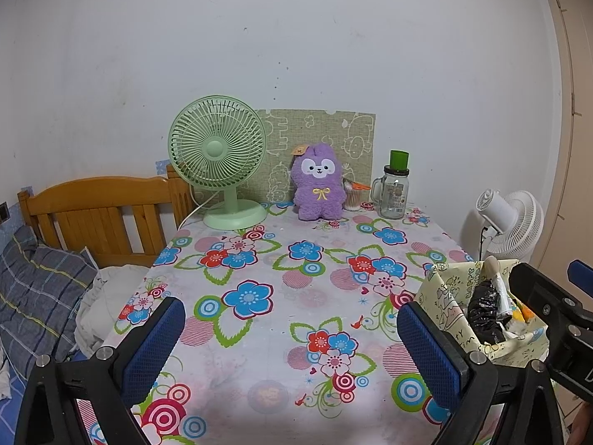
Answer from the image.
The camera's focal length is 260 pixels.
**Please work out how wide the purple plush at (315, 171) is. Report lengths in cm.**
12.6 cm

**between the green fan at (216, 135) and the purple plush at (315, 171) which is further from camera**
The purple plush

